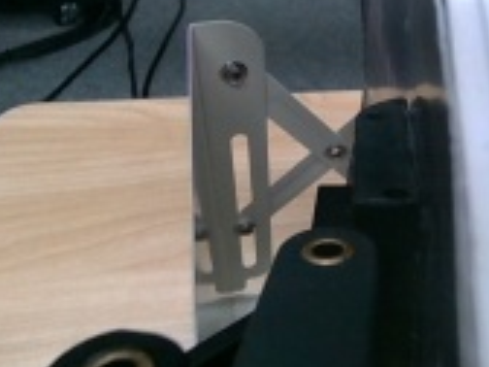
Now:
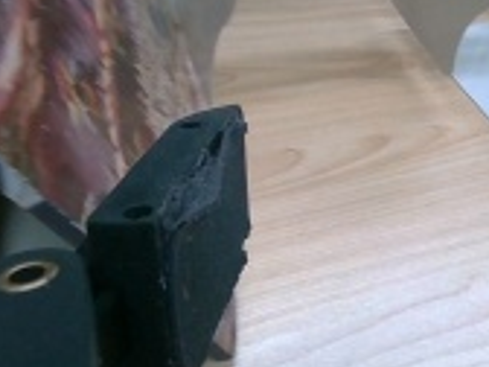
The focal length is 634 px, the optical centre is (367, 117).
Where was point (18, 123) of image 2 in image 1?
out of view
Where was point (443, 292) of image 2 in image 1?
out of view
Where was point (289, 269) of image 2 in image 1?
out of view
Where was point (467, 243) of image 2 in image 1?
out of view
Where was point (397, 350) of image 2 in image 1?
out of view
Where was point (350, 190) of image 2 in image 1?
out of view
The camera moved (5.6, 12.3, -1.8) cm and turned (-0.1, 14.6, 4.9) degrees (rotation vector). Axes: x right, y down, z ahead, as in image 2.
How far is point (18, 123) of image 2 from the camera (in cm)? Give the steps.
Same point in image 1: out of view, so can't triangulate
Estimated depth ≈ 14.7 cm
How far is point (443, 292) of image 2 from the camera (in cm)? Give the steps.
Same point in image 1: out of view, so can't triangulate
Estimated depth ≈ 27.6 cm
